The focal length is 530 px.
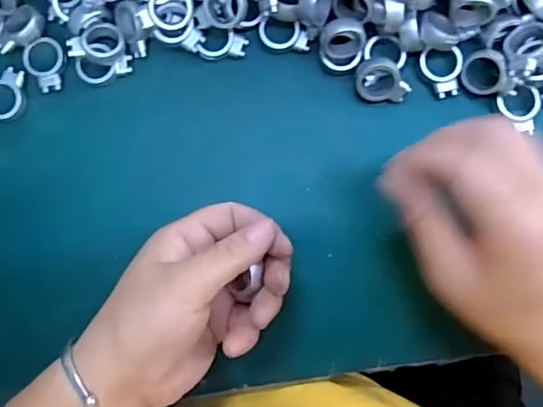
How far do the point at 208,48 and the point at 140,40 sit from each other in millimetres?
42

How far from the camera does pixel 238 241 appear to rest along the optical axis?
261 millimetres

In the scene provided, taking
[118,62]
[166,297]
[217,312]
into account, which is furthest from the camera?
[118,62]

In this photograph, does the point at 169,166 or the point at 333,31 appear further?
the point at 169,166

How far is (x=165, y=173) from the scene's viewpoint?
346 millimetres

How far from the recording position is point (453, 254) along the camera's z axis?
0.829ft

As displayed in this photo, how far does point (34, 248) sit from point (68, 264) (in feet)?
0.082

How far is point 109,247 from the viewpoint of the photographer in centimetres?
34.8

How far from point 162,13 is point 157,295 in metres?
0.174

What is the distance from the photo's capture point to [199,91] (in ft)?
1.114

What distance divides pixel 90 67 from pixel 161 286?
0.160 m

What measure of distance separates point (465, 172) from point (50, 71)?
0.827 ft

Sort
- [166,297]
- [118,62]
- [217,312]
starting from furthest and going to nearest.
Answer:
1. [118,62]
2. [217,312]
3. [166,297]

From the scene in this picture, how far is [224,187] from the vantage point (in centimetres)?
34.6

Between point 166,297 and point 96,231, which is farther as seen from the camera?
point 96,231

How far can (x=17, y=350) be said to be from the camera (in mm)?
348

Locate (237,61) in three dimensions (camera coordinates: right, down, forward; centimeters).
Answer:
(-2.3, -9.1, 33.4)

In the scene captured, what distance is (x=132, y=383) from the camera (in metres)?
0.248

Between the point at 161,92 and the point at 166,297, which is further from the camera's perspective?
the point at 161,92

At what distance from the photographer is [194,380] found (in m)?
0.279

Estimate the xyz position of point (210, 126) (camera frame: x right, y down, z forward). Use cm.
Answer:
(-4.1, -5.1, 34.3)

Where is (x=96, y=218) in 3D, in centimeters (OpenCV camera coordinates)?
(-11.6, 0.9, 34.6)

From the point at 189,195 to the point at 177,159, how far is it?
2.5 centimetres
